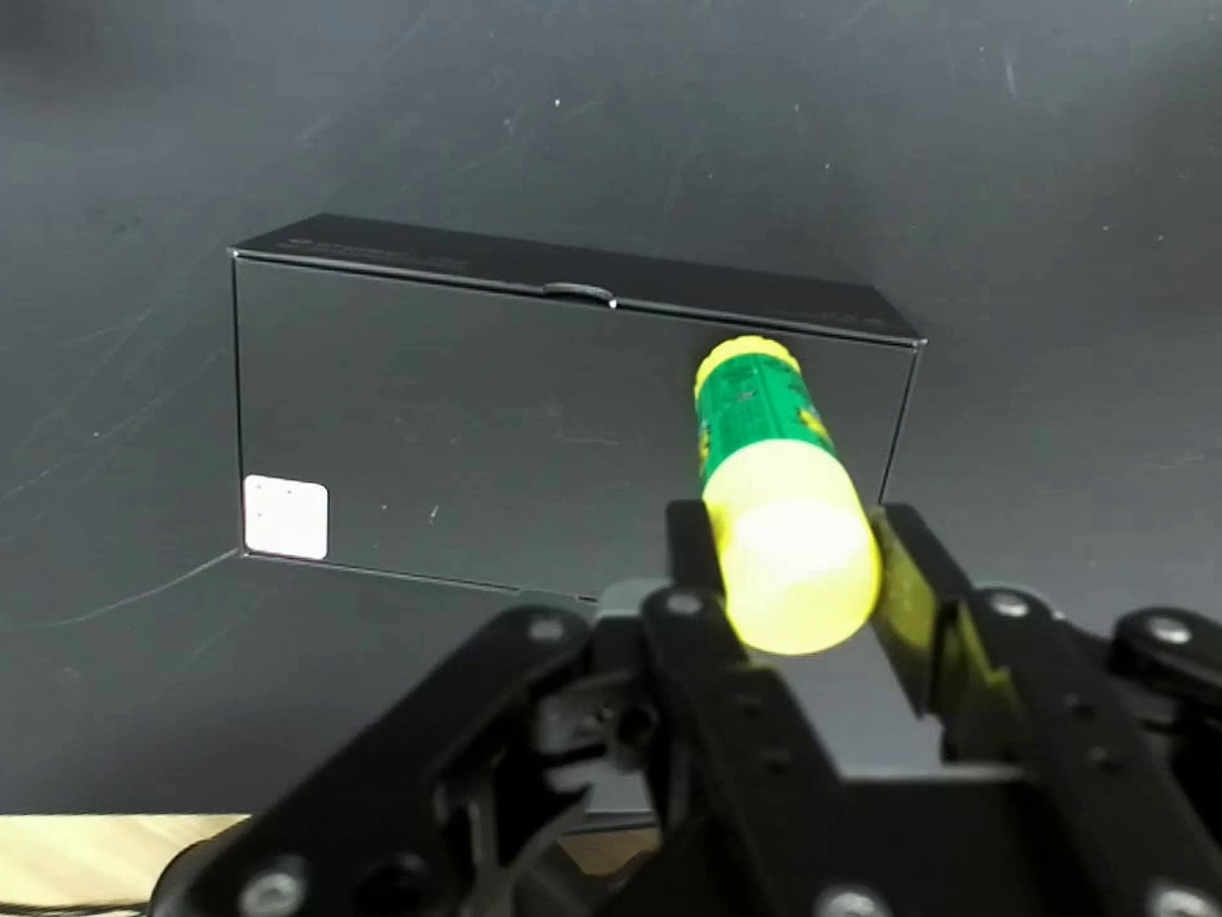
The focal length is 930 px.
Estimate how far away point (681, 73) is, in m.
0.314
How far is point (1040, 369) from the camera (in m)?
0.346
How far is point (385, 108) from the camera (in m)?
0.322
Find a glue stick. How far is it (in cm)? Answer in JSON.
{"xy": [796, 549], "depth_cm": 15.6}
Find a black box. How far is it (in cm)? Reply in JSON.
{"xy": [467, 364], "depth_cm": 27.5}
